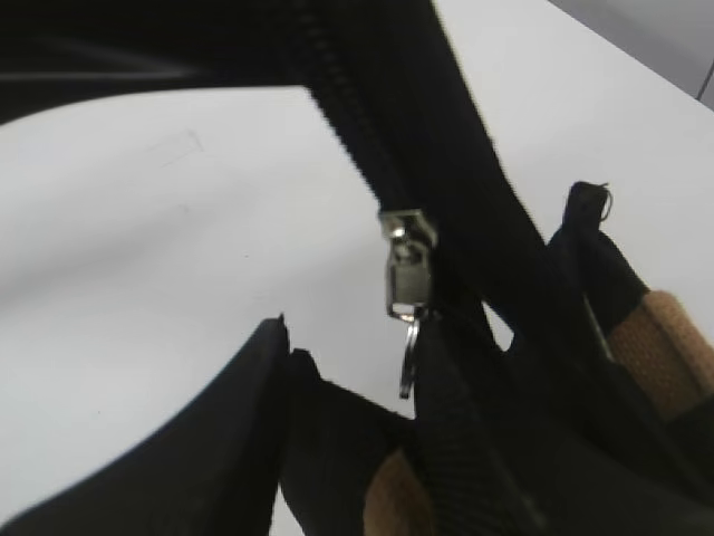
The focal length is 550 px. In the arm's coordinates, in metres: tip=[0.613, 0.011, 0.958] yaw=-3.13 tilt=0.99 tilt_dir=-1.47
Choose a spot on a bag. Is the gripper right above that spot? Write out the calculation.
Bag: at (541, 423)
Where the gripper would land: (400, 495)
Error right in the image ~ 0.031 m
Error up in the image ~ -0.023 m (as if seen from straight overhead; perspective puts the point's pixel above the landing spot)
Image right, in the arm's axes = (cos(yaw), sin(yaw)) = (cos(-3.13), sin(-3.13)) = (-1.000, -0.012)
Image up, in the arm's axes = (-sin(yaw), cos(yaw)) = (0.012, -1.000)
Move = error right * image right + error up * image up = 0.031 * (-1.000, -0.012) + (-0.023) * (0.012, -1.000) = (-0.031, 0.023) m
Goal = tip + move = (0.613, 0.011) + (-0.031, 0.023) = (0.582, 0.034) m
Distance to move = sqrt((-0.031)**2 + 0.023**2) = 0.039 m
Lined up (within 0.02 m)? 0.039 >= 0.02, so no
